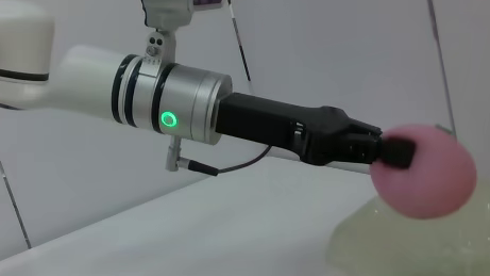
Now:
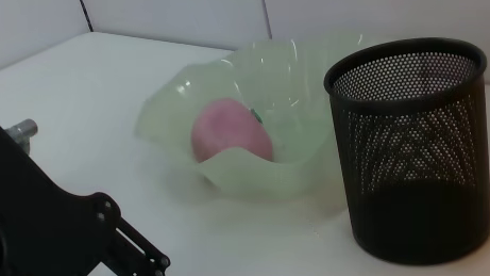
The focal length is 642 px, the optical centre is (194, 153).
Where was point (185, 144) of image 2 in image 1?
[375, 275]
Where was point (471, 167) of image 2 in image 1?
out of view
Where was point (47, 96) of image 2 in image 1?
[229, 214]
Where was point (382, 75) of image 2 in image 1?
out of view
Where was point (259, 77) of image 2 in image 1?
[455, 213]
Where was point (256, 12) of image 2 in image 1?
hidden
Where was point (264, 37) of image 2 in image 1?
hidden
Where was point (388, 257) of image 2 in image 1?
out of view
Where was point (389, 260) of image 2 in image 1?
out of view
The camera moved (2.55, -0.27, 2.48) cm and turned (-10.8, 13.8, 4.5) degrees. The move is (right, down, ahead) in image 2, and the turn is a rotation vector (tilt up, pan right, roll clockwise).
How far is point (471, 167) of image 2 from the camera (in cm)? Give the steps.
In image 1: out of view, so can't triangulate
Depth: about 33.7 cm
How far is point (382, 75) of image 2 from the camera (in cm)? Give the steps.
In image 1: out of view, so can't triangulate
Depth: about 38.5 cm
